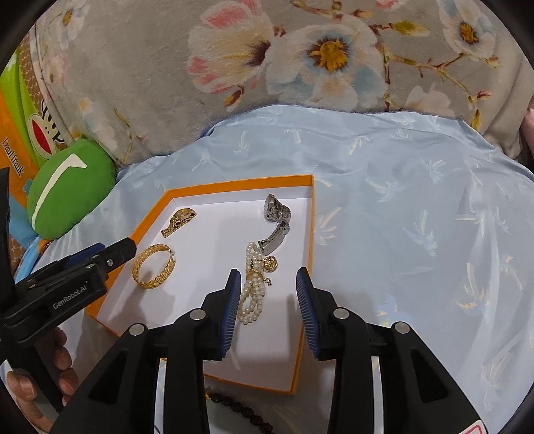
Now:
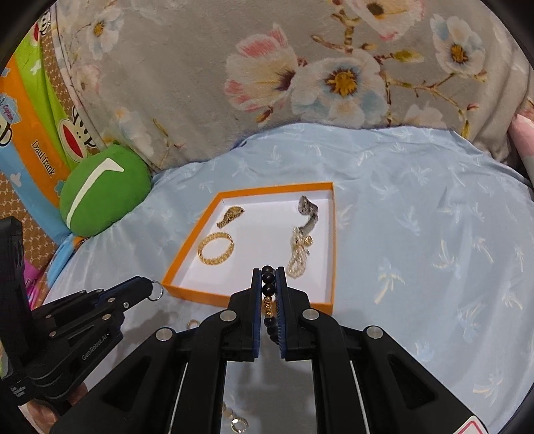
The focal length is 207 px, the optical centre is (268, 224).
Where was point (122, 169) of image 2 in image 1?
[85, 165]
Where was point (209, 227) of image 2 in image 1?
[153, 236]
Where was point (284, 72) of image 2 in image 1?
[257, 43]
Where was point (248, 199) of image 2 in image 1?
[203, 198]
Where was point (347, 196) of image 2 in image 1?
[333, 196]
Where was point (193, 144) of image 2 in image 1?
[156, 134]
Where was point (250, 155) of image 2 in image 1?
[215, 144]
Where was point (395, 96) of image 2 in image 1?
[395, 75]
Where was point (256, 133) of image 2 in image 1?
[225, 119]
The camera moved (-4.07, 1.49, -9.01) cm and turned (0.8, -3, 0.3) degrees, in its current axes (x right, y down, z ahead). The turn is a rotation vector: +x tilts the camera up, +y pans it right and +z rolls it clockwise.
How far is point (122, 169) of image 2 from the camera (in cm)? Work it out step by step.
In image 1: (85, 165)
Lens distortion: too large to triangulate
Estimated depth ≈ 51.0 cm
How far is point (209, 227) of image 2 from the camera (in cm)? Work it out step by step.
In image 1: (153, 236)
Lens distortion: too large to triangulate
Estimated depth ≈ 34.2 cm
